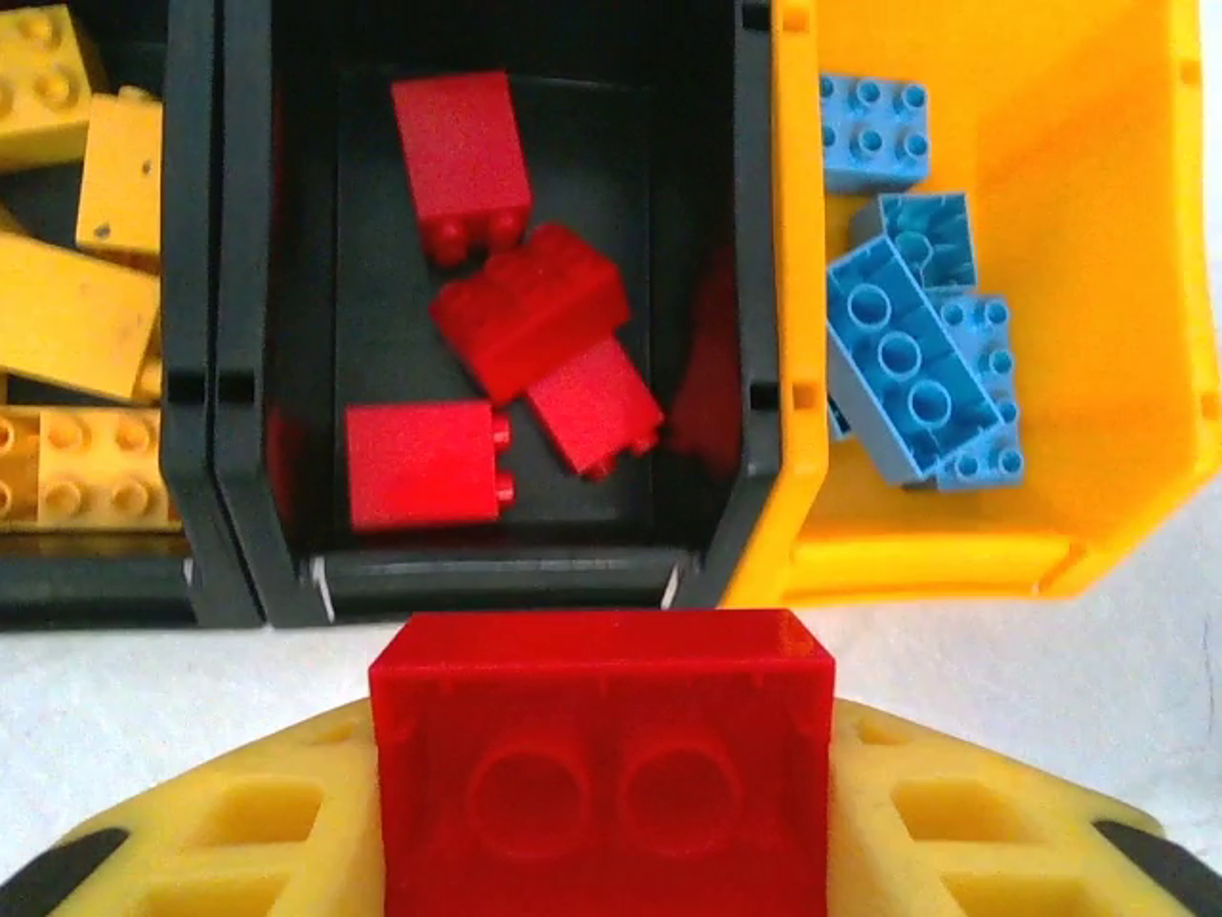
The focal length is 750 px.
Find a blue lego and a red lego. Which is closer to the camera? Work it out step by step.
Blue lego: pixel (875, 119), depth ~ 23.9 cm
Red lego: pixel (583, 763), depth ~ 6.9 cm
Depths: 6.9 < 23.9
Closer to the camera: red lego
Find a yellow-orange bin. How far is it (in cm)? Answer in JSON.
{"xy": [1062, 104], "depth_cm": 22.9}
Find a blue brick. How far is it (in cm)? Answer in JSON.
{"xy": [902, 383], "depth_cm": 21.3}
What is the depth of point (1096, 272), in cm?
21.8
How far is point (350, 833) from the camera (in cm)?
6.2
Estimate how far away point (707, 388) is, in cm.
19.2
